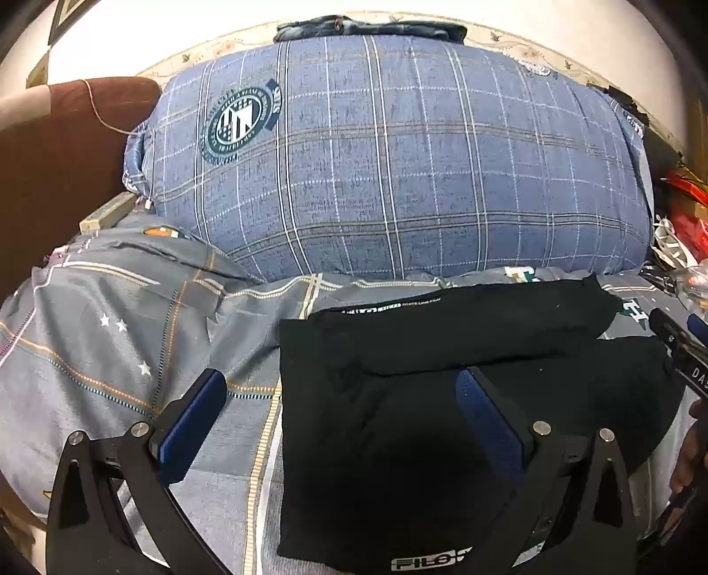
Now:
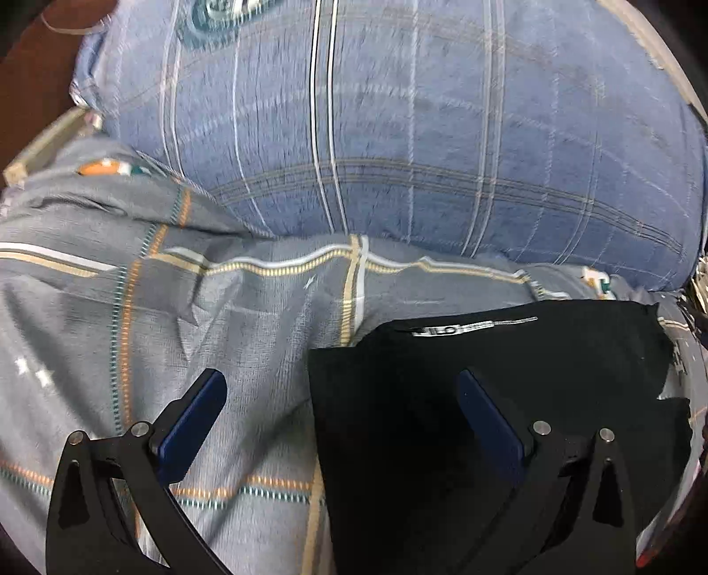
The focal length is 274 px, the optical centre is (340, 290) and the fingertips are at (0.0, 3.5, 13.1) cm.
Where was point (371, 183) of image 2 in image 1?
[318, 237]
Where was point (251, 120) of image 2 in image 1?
[248, 207]
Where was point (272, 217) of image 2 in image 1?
[265, 268]
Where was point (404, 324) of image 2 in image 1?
[337, 309]
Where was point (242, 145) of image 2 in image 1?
[244, 223]
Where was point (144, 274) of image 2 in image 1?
[189, 289]
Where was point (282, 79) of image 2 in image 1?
[263, 182]
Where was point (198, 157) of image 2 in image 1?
[219, 231]
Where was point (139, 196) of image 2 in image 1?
[184, 250]
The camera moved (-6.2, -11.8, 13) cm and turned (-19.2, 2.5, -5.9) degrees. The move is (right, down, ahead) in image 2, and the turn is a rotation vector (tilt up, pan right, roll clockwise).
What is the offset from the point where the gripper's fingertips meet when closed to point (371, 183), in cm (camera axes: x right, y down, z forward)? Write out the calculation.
Same point in image 1: (318, 237)
Lens distortion: small
With the camera's turn undone = (318, 237) rotated by (19.2, -2.5, 5.9) degrees = (314, 127)
Disparity in x = 314 - 371 = -57 px
Pixels from centre = 314 - 340 = -26 px
Depth = (focal length * move right - pixels from centre * move ahead) / disparity = (274 * (-6.2) - (-26) * 13) / (-57) = (-1698.8 - (-338)) / (-57) = -1360.8 / (-57) = 23.9 cm
Right of the camera ~ 2.8 cm
Down from the camera ~ -9.9 cm
From the fingertips = (right, down, depth) - fingertips = (2.8, -9.9, 23.9) - (0.0, 3.5, 13.1) = (2.8, -13.4, 10.8) cm
Would the fingertips close on that exact spot? no
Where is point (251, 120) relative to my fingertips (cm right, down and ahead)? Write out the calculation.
Same point in image 1: (248, 207)
Lens distortion: too large to triangulate
Depth ~ 19.7 cm
Right of the camera ~ -7.8 cm
Down from the camera ~ -14.9 cm
From the fingertips = (right, down, depth) - fingertips = (-7.8, -14.9, 19.7) - (0.0, 3.5, 13.1) = (-7.8, -18.4, 6.6) cm
Would the fingertips close on that exact spot? no
